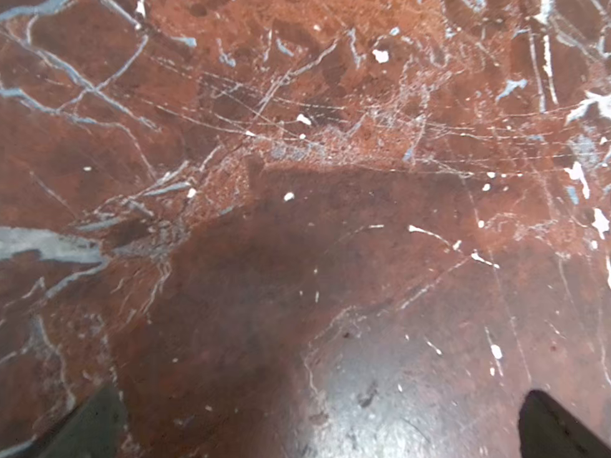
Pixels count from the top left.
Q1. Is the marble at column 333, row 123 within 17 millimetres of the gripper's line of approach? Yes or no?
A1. no

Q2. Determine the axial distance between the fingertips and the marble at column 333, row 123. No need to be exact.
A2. 8 centimetres

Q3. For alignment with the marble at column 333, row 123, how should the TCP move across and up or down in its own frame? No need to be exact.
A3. right 1 centimetre and up 4 centimetres

